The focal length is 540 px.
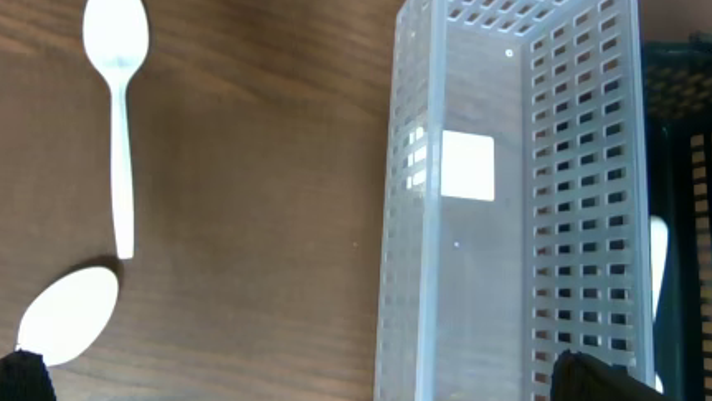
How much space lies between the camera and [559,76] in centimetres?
37.6

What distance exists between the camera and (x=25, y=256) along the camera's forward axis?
28.0cm

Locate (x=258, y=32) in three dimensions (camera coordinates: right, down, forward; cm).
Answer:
(-6.5, -11.1, 34.6)

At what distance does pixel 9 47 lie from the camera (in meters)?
0.29

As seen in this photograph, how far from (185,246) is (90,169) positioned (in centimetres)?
7.2

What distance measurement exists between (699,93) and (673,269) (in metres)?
0.12

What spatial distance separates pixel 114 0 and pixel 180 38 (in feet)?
0.15

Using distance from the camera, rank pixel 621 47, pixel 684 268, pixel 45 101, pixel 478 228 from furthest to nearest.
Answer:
pixel 684 268 → pixel 478 228 → pixel 621 47 → pixel 45 101

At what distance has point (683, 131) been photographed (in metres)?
0.42

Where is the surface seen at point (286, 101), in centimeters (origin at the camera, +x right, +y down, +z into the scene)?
(-4.6, -6.4, 34.6)

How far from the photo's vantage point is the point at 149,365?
29.3 cm

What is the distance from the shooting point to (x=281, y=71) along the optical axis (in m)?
0.35

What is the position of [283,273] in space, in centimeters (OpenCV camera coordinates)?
(-4.5, 4.4, 32.8)

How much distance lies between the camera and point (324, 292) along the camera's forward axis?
13.18 inches

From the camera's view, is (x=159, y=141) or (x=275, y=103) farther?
(x=275, y=103)

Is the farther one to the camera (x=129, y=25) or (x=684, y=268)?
(x=684, y=268)

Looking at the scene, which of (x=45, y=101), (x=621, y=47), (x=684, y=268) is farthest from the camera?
(x=684, y=268)

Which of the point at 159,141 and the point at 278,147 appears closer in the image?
the point at 159,141

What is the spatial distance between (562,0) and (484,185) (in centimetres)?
13.0

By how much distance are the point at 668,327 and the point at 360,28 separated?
0.990ft

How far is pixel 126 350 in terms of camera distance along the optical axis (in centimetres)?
29.0

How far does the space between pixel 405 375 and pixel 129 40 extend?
0.816 feet

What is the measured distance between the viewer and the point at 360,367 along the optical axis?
335 millimetres
